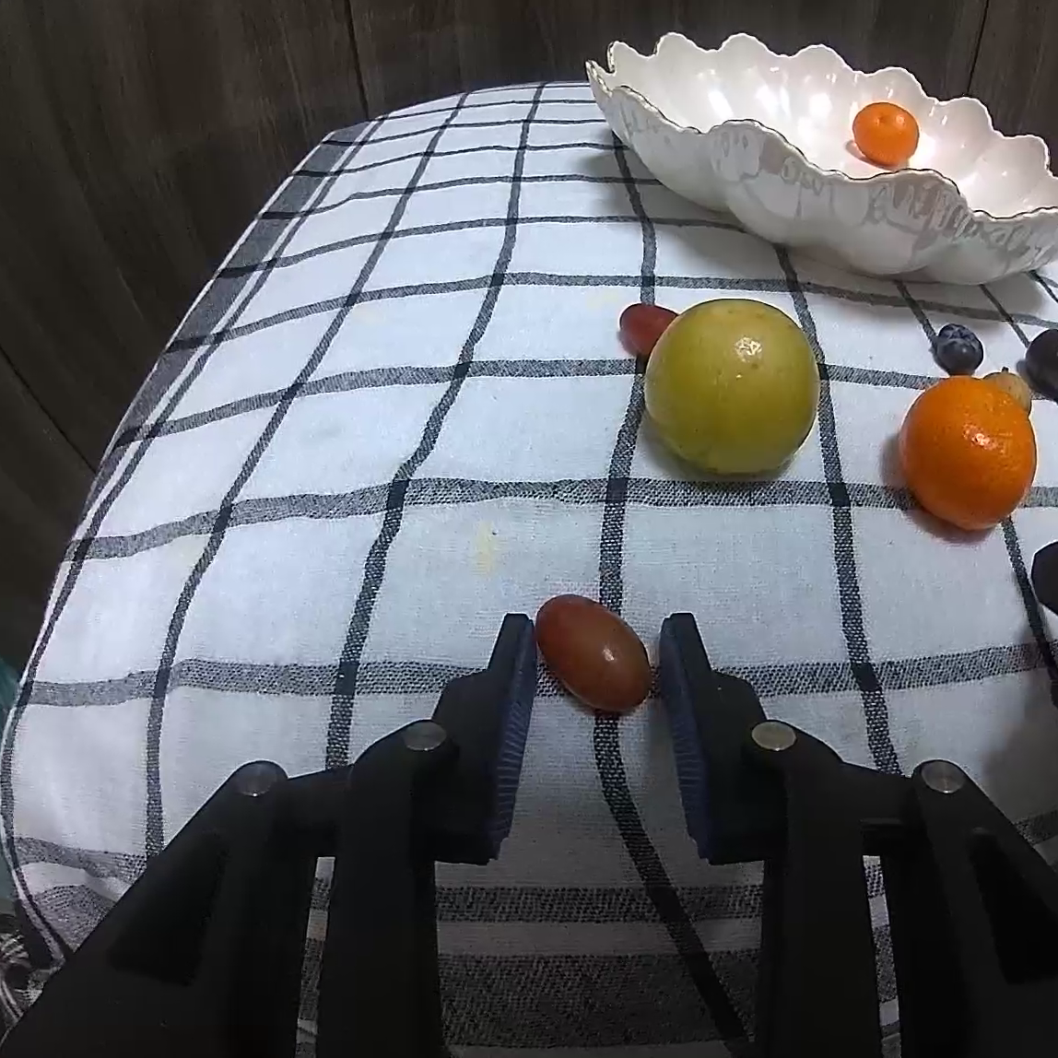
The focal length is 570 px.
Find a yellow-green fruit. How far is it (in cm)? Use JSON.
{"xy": [734, 373], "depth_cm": 13.2}
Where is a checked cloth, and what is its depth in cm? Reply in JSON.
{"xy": [385, 440], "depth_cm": 16.4}
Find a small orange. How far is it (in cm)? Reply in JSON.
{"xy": [969, 456], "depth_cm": 12.7}
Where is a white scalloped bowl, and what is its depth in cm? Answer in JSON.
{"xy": [744, 128], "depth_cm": 16.1}
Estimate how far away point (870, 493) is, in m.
0.15
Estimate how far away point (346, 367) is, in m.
0.18
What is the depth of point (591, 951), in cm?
8.5
